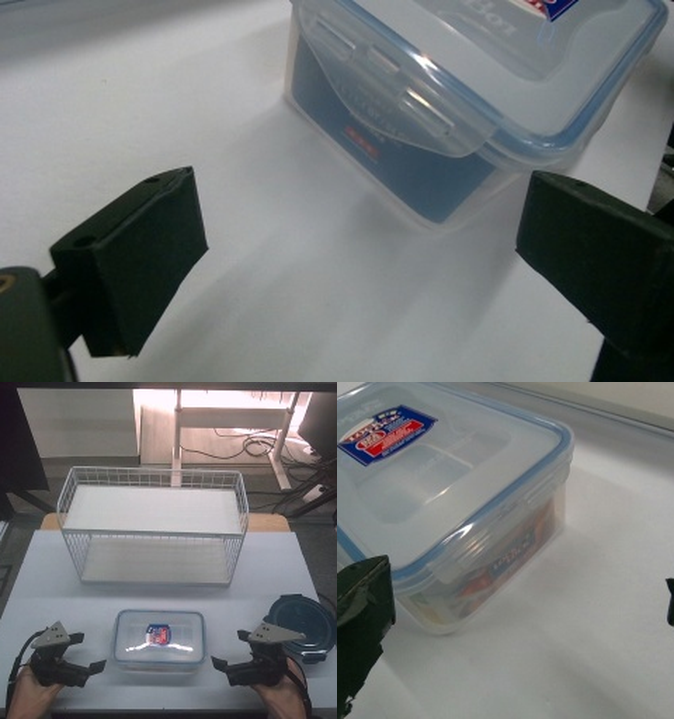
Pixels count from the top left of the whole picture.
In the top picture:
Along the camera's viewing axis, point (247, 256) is 13.2 centimetres out.
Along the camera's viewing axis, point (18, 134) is 13.7 centimetres out.
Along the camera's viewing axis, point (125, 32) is 18.1 centimetres out.
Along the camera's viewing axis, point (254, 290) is 12.5 centimetres out.
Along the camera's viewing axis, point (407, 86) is 11.4 centimetres out.
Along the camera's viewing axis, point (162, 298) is 7.6 centimetres out.
